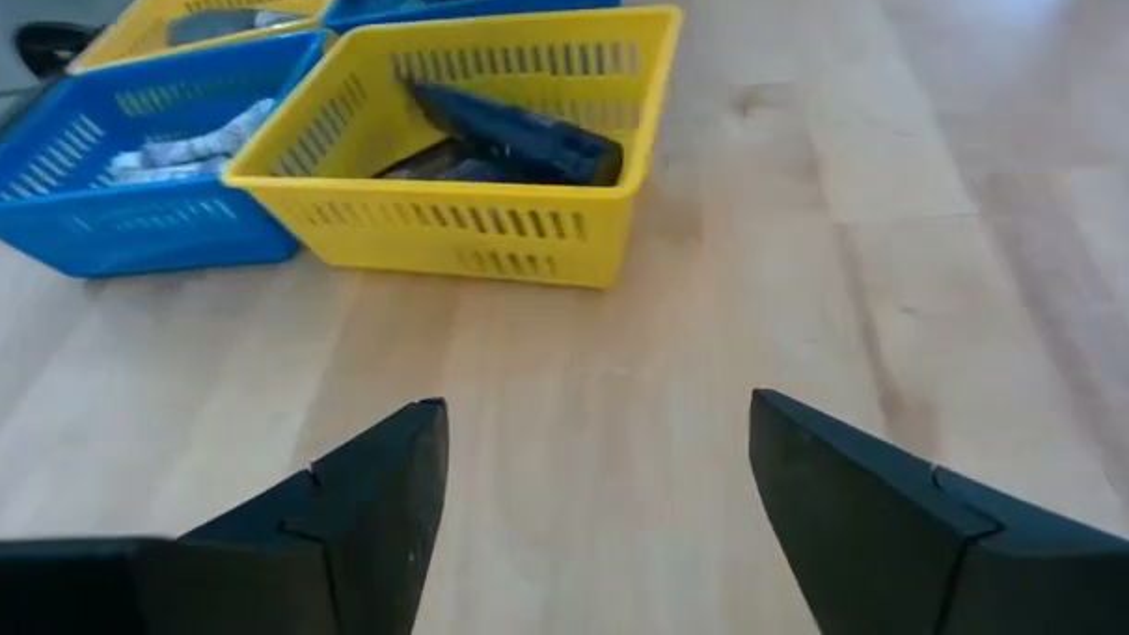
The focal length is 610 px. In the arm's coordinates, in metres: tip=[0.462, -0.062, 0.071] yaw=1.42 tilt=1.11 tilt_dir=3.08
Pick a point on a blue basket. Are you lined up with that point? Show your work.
Blue basket: at (97, 228)
Spot straight below the gripper: (626, 561)
Error right in the image ≈ -0.206 m
Error up in the image ≈ 0.136 m
Image right, in the arm's axes = (cos(yaw), sin(yaw)) = (cos(1.42), sin(1.42)) = (0.150, 0.989)
Image up, in the arm's axes = (-sin(yaw), cos(yaw)) = (-0.989, 0.150)
Move = error right * image right + error up * image up = -0.206 * (0.150, 0.989) + 0.136 * (-0.989, 0.150) = (-0.165, -0.183) m
New position = tip + move = (0.462, -0.062) + (-0.165, -0.183) = (0.297, -0.245) m
Distance to move = sqrt((-0.165)^2 + (-0.183)^2) = 0.246 m
Lined up (within 0.02 m)? 0.246 >= 0.02, so no
